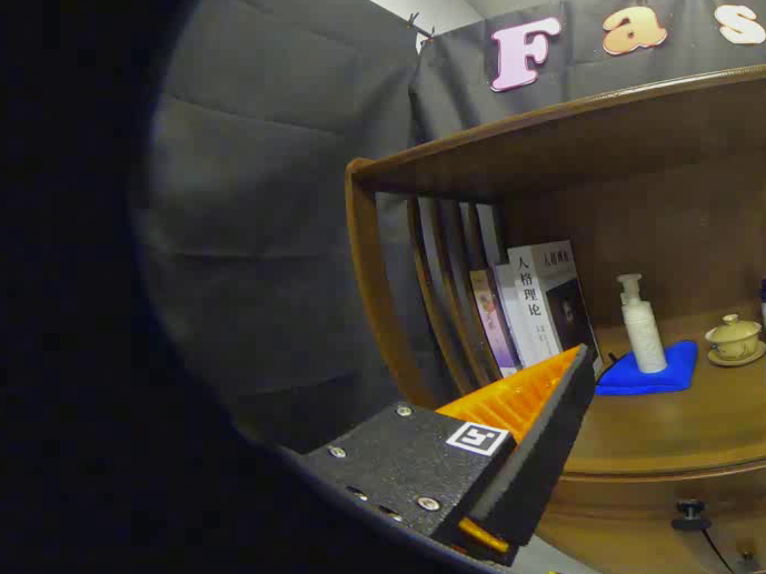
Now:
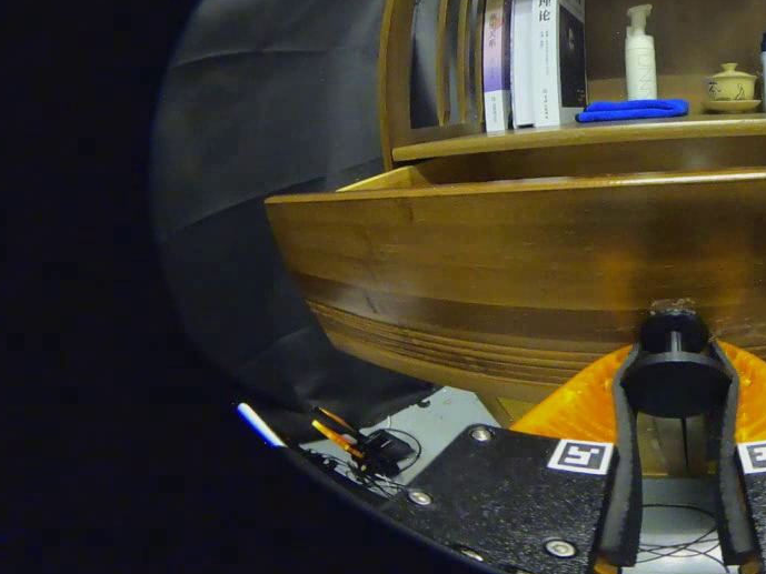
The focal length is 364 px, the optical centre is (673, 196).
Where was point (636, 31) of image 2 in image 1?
[631, 300]
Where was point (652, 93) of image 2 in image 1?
[659, 359]
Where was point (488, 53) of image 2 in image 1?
[491, 335]
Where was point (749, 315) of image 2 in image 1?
out of view
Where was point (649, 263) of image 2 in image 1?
out of view
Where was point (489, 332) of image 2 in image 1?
out of view
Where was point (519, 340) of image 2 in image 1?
out of view
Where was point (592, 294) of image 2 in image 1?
out of view
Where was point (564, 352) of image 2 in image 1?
out of view
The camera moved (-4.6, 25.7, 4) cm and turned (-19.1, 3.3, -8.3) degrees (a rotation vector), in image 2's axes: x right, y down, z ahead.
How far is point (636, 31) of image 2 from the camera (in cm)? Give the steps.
In image 1: (631, 300)
Lens distortion: too large to triangulate
Depth ~ 47.5 cm
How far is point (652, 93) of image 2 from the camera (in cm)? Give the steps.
In image 1: (659, 359)
Lens distortion: too large to triangulate
Depth ~ 49.8 cm
